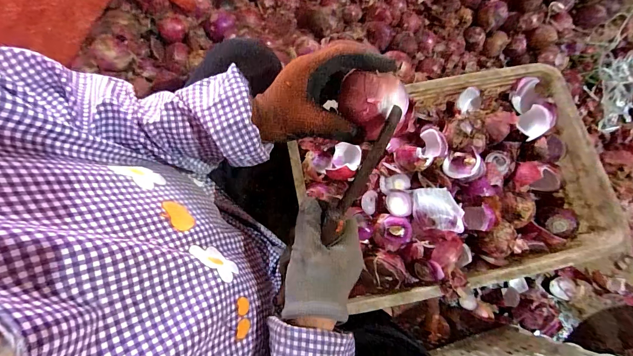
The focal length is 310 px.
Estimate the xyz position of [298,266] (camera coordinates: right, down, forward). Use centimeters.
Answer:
(-1.6, 7.8, 27.3)

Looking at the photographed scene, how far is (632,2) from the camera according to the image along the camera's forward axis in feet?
3.208

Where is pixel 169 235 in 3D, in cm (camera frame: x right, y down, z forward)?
(-12.7, 4.9, 26.7)

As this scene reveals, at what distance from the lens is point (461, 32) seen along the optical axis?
3.013 feet

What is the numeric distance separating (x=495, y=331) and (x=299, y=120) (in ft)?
2.496

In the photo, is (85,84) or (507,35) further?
(507,35)

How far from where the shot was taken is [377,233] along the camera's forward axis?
0.505 m

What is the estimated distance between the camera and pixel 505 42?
35.22 inches

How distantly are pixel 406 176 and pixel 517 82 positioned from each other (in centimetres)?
31.0

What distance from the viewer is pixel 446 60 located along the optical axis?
0.882 meters

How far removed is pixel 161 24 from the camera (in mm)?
709

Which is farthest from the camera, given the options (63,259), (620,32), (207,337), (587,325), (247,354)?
(620,32)

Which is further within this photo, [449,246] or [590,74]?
[590,74]

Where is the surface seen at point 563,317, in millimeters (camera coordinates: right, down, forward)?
(600, 339, 762)

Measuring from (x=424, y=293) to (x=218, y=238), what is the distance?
0.341 m

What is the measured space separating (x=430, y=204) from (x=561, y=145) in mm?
324

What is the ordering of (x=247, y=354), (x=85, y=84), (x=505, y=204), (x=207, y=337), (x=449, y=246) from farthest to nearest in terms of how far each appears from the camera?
(x=505, y=204)
(x=449, y=246)
(x=85, y=84)
(x=247, y=354)
(x=207, y=337)

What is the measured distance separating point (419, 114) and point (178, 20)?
0.580 m

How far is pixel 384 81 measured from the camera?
290mm

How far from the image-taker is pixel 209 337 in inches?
9.25

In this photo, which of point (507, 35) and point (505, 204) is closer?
point (505, 204)

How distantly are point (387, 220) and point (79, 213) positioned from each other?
1.336 feet

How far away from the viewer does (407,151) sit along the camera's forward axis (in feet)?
1.673
